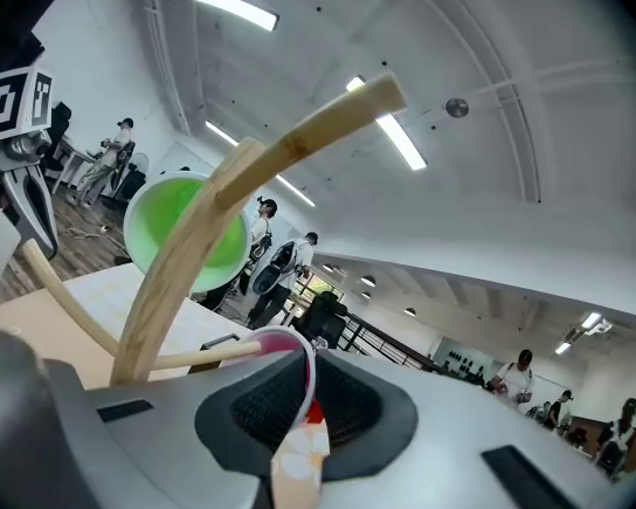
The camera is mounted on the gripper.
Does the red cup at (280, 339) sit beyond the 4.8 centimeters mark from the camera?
yep
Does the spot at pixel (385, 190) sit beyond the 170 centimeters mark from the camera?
yep
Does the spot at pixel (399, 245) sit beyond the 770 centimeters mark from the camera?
nope
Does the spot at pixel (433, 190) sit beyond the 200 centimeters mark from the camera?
yep
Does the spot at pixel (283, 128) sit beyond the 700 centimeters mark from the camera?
nope
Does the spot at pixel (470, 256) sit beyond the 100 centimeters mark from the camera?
yep
